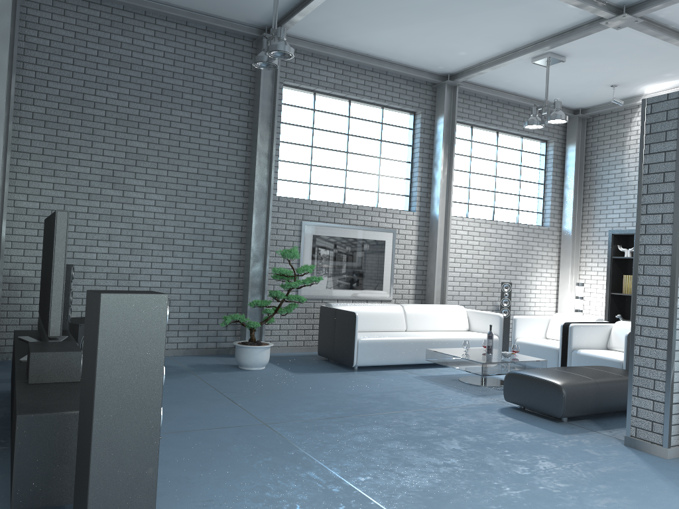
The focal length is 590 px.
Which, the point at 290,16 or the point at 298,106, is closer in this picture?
the point at 290,16

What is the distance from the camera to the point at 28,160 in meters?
6.14

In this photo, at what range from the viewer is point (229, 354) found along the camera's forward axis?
7.19 m

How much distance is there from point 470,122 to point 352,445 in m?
6.58

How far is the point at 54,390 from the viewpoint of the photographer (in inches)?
112

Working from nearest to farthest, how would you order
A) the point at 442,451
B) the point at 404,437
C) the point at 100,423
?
the point at 100,423, the point at 442,451, the point at 404,437

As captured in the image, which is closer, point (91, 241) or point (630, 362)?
point (630, 362)

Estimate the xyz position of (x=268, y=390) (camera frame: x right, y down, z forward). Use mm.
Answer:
(-642, 1238, 5344)

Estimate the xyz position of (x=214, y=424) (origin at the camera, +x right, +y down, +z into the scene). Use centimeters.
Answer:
(-89, 121, 417)

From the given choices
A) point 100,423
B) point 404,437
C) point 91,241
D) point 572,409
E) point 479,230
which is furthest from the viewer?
point 479,230

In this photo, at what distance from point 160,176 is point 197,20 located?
1839 mm

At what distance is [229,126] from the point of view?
7199 mm

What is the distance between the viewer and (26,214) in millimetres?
6142

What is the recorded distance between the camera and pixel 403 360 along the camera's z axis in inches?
268

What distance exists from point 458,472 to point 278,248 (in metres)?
4.55

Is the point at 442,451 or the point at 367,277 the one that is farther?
the point at 367,277

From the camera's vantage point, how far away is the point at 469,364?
6.32 m

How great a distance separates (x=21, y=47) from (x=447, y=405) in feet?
18.3

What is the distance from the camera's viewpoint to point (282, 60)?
7524mm

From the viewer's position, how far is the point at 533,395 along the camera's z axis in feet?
16.2

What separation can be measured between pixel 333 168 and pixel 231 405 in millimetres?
4216

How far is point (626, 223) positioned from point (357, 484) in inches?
304

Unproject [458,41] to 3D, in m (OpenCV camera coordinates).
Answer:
(1.46, -2.62, 7.23)
